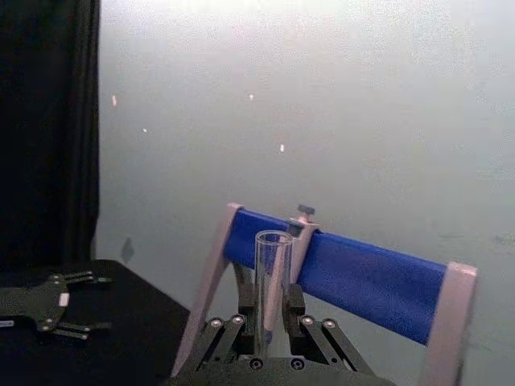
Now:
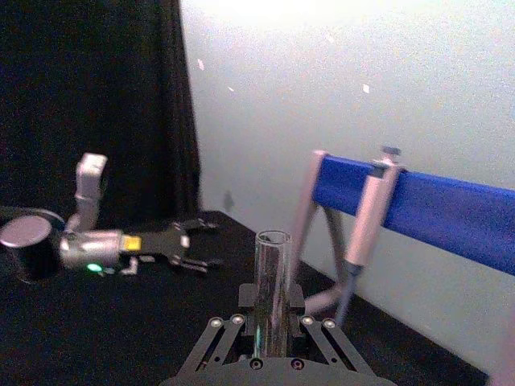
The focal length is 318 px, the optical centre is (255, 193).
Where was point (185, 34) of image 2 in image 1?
[99, 68]
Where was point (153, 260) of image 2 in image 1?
[11, 324]
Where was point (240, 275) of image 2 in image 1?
[132, 341]
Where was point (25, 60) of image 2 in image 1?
out of view
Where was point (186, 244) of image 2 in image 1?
[64, 304]
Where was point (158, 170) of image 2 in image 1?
[45, 210]
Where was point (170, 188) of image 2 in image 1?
[57, 233]
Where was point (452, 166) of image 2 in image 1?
[358, 228]
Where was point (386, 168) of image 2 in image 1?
[301, 227]
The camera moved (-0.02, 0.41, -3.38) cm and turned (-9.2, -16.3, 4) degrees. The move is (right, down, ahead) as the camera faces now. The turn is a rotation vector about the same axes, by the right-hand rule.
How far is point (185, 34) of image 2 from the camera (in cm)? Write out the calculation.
In image 1: (99, 68)
Lens distortion: small
With the camera's turn undone = (99, 68) rotated by (9.2, 16.3, -4) degrees = (183, 29)
Disparity in y = 29 - 34 = -5 px, too small to triangulate
Depth by eye ≈ 99.2 cm
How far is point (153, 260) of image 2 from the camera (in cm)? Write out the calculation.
In image 1: (11, 324)
Lens distortion: small
With the camera's turn undone = (11, 324) rotated by (9.2, 16.3, -4) degrees = (145, 264)
Disparity in x = 145 - 153 = -8 px, too small to triangulate
Depth by eye ≈ 46.8 cm
